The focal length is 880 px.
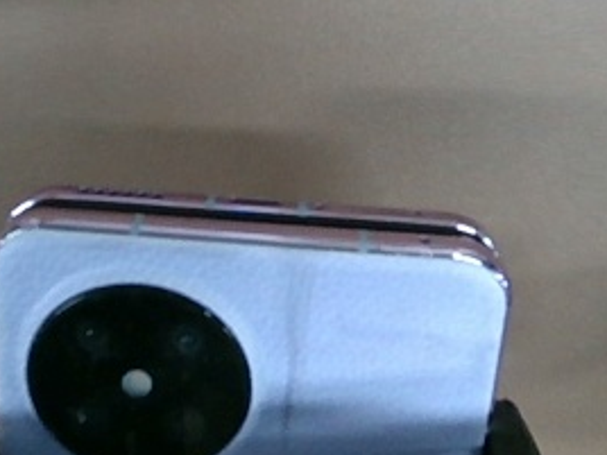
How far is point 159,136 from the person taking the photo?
202 millimetres

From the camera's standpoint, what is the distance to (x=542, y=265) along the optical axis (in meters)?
0.217

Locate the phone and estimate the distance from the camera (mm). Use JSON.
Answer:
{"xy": [248, 413], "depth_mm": 136}

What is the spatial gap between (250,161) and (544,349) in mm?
89

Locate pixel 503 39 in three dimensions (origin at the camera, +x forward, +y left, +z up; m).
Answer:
(0.194, -0.045, 0.043)

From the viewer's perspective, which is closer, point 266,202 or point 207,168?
point 266,202

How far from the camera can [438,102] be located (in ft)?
0.656

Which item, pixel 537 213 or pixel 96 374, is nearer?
pixel 96 374

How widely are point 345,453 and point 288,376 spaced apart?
16mm

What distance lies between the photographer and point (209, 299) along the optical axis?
0.129 m

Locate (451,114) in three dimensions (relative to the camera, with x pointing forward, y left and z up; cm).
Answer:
(20.1, -3.4, 2.6)

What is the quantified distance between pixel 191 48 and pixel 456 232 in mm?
86

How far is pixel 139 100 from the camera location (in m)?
0.198

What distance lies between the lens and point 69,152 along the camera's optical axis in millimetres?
204

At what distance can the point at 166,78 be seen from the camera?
0.196 metres

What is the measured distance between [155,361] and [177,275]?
1.4 cm

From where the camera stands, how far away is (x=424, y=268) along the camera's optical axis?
0.127m

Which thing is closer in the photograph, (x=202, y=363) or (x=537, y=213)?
(x=202, y=363)
